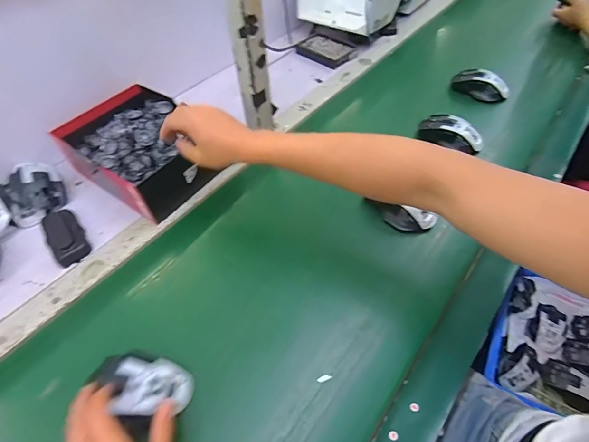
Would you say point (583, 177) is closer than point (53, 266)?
No

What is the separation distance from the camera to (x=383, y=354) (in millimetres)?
607

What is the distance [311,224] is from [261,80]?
263 mm

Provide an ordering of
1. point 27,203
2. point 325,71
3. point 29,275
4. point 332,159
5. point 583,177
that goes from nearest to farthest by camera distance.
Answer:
1. point 332,159
2. point 29,275
3. point 27,203
4. point 325,71
5. point 583,177

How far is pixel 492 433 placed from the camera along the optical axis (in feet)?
1.560

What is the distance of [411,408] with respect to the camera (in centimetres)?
37.2

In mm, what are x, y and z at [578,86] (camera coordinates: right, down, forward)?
(620, -294, 741)

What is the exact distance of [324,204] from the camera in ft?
2.017

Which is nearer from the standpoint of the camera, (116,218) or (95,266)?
(95,266)

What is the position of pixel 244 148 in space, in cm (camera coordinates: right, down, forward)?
(-6.1, -8.8, 41.7)

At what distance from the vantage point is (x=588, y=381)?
690 mm

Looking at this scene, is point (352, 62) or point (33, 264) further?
point (352, 62)

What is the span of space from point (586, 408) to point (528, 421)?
1.094 feet

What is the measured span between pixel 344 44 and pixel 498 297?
2.305ft

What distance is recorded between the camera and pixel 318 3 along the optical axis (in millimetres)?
928

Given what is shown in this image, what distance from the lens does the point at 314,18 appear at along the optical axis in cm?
89.8

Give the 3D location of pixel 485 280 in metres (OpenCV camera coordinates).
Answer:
(0.250, 0.078, 0.445)

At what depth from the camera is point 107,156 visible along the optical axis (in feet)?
1.826

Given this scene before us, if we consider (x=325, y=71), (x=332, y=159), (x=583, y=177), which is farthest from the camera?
(x=583, y=177)

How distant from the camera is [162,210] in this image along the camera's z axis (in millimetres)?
611

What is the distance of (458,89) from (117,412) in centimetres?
81.0

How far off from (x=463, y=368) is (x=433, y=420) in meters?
0.073

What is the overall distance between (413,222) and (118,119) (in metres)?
0.528
